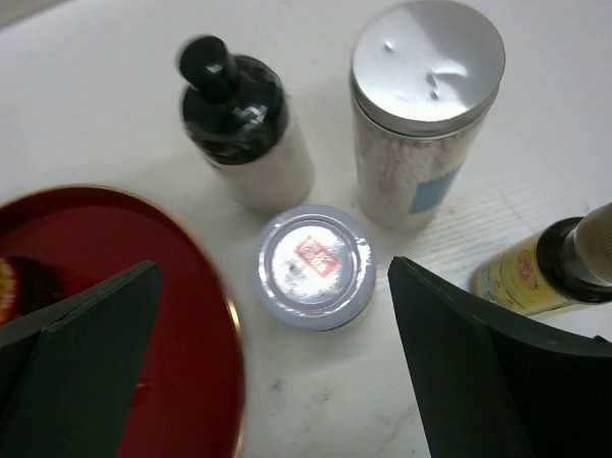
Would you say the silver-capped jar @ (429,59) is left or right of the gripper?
For the silver-capped jar @ (429,59), it's right.
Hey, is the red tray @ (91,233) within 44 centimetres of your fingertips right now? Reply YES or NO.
YES
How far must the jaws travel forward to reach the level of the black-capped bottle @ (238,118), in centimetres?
9.0 centimetres along the approach axis.
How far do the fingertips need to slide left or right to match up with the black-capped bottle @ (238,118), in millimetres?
19 millimetres to the left or so.
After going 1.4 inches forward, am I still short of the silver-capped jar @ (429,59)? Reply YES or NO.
YES
